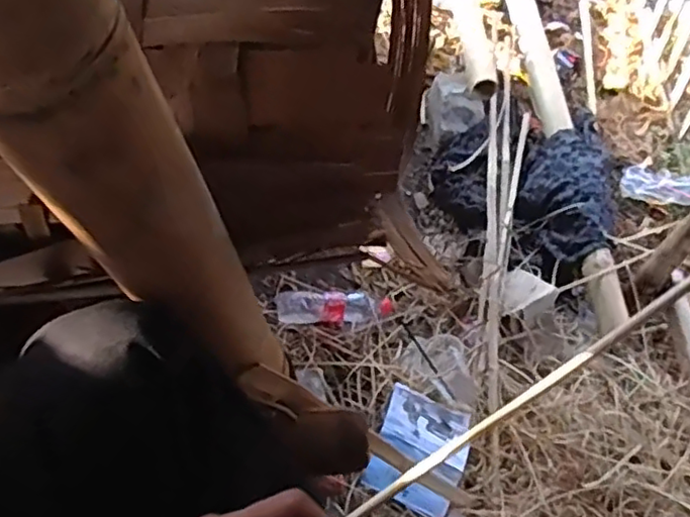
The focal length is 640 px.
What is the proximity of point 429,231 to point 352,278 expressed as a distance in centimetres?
20.9

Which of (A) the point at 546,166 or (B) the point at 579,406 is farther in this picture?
(A) the point at 546,166

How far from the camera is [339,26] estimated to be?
1.557 feet

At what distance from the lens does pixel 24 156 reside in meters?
0.299

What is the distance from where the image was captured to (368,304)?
1280mm

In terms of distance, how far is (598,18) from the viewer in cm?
168.1

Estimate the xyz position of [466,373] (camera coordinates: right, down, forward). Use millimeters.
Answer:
(226, 214, 1196)

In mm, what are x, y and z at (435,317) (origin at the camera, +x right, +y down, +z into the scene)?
(184, 119, 1294)

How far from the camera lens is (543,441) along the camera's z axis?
112.9 cm

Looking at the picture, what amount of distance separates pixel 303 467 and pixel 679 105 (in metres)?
1.348

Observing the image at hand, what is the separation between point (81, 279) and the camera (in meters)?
0.566

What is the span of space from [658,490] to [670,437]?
0.306 ft

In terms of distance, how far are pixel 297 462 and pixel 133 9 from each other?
409mm

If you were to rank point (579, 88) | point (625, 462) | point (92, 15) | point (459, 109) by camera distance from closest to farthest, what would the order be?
point (92, 15), point (625, 462), point (459, 109), point (579, 88)

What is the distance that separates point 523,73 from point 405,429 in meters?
0.966

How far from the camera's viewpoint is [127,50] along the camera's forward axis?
285 mm

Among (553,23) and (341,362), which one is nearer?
(341,362)

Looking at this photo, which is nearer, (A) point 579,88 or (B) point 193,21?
(B) point 193,21

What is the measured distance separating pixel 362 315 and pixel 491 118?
1.813 ft

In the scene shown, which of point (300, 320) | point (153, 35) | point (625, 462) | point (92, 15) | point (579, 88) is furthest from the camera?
point (579, 88)

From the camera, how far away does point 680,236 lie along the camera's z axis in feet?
3.662

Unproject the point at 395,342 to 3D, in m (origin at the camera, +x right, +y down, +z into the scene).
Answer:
(0.099, 0.165, 1.256)

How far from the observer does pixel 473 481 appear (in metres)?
1.077
